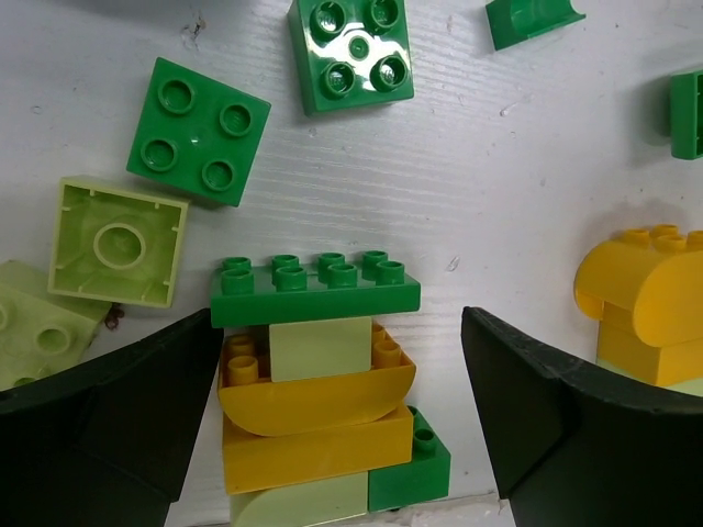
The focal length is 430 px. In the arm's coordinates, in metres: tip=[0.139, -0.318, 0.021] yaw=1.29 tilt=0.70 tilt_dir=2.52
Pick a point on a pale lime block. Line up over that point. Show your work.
Pale lime block: pixel (321, 348)
Spot straight below the gripper: (337, 316)
Offset right in the image: about -0.010 m
Offset up in the image: about -0.002 m
Image right, in the arm's axes = (cos(yaw), sin(yaw)) = (cos(1.29), sin(1.29)) = (0.277, 0.961)
Image up, in the arm's axes = (-sin(yaw), cos(yaw)) = (-0.961, 0.277)
Move = offset right * image right + offset up * image up = -0.010 * (0.277, 0.961) + (-0.002) * (-0.961, 0.277) = (-0.001, -0.010) m
Target = tip + move = (0.139, -0.318) + (-0.001, -0.010) = (0.138, -0.328) m
Distance to move = sqrt((-0.001)^2 + (-0.010)^2) = 0.010 m
Lined up before moving (within 0.02 m)? 0.010 < 0.02, so yes
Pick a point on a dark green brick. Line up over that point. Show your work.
Dark green brick: pixel (199, 134)
Spot straight below the gripper: (337, 316)
Offset right in the image: about -0.040 m
Offset up in the image: about 0.060 m
Image right, in the arm's axes = (cos(yaw), sin(yaw)) = (cos(1.29), sin(1.29)) = (0.277, 0.961)
Image up, in the arm's axes = (-sin(yaw), cos(yaw)) = (-0.961, 0.277)
Move = offset right * image right + offset up * image up = -0.040 * (0.277, 0.961) + 0.060 * (-0.961, 0.277) = (-0.069, -0.022) m
Target = tip + move = (0.139, -0.318) + (-0.069, -0.022) = (0.070, -0.340) m
Distance to move = sqrt((-0.069)^2 + (-0.022)^2) = 0.072 m
Lined up before moving (within 0.02 m)? 0.072 >= 0.02, so no
